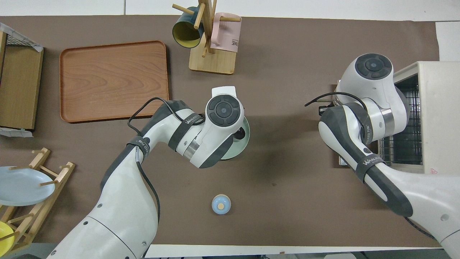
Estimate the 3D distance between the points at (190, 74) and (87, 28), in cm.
40.7
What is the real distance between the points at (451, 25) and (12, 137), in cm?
160.0
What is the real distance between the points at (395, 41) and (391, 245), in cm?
70.6
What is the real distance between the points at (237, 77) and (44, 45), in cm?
70.2
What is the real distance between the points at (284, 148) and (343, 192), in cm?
24.7
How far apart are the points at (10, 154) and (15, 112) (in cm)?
14.4
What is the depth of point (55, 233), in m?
0.813
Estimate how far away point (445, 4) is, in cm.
89.2
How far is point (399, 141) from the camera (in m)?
0.822
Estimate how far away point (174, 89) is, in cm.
86.6
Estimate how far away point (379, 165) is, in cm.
43.6
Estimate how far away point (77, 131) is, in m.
0.848
